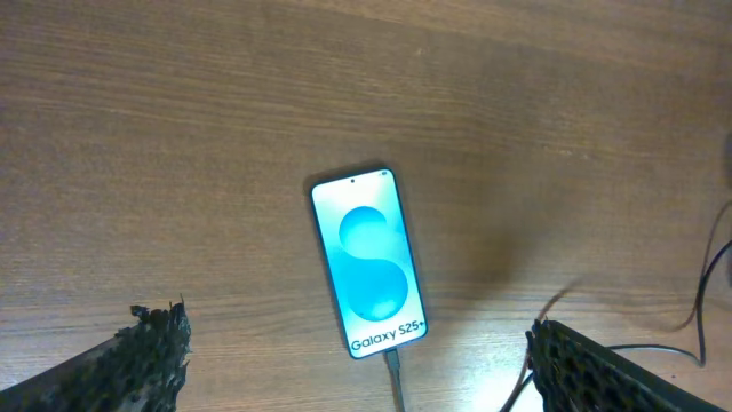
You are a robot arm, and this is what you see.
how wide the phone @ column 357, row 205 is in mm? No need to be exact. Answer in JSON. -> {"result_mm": 73}
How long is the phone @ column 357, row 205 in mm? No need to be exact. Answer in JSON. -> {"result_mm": 157}
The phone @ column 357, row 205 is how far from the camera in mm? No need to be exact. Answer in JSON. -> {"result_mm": 316}
